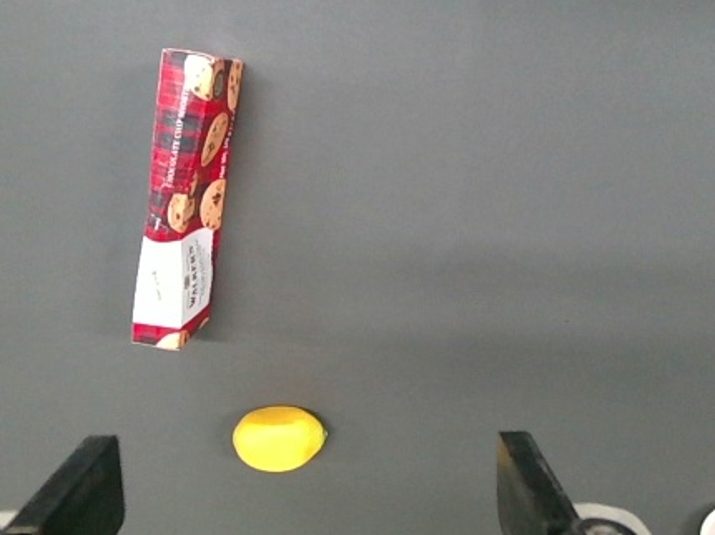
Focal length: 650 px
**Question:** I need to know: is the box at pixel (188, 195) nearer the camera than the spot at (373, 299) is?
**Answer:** yes

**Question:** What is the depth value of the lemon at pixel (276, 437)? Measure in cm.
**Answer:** Approximately 57.2 cm.

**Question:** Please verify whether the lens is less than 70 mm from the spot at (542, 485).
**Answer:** no

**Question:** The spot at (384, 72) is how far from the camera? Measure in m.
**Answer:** It's about 0.534 m away.

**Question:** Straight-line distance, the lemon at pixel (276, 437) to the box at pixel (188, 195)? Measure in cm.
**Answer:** Somewhere around 22.8 cm.

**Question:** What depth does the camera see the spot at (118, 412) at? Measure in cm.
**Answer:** The depth is 60.9 cm.

